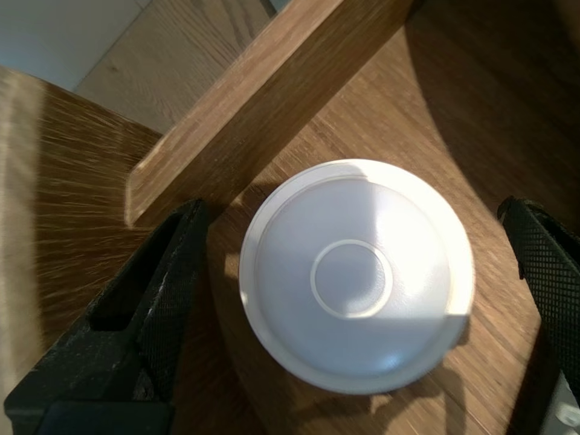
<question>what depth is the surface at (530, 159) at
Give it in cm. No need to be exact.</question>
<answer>Its depth is about 17 cm.</answer>
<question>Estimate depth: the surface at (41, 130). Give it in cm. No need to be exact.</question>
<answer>The camera is 11 cm from the surface at (41, 130).</answer>
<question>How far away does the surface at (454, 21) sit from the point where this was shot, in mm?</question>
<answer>187 mm or so.</answer>
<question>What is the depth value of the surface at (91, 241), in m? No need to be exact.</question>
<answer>About 0.12 m.</answer>
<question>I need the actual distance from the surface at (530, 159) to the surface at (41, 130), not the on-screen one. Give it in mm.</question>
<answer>It's about 189 mm.</answer>
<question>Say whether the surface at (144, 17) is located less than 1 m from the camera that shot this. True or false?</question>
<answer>True.</answer>
